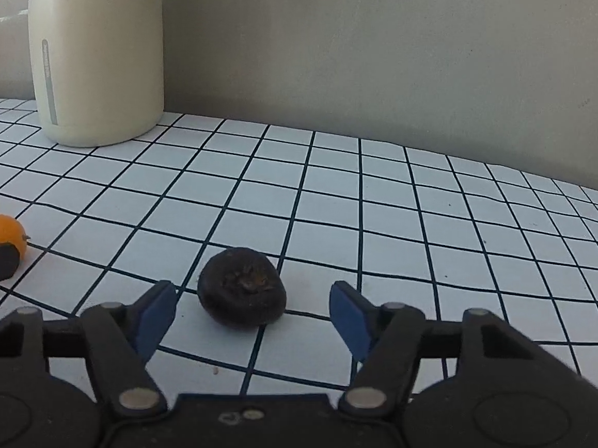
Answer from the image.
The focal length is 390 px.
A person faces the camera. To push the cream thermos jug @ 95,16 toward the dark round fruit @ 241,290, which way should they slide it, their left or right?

Left.

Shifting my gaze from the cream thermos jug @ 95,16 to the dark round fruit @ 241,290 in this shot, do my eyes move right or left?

Right.

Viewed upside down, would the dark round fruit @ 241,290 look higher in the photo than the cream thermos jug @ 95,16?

Yes.

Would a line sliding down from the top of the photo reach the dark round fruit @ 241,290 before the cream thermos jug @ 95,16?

No.

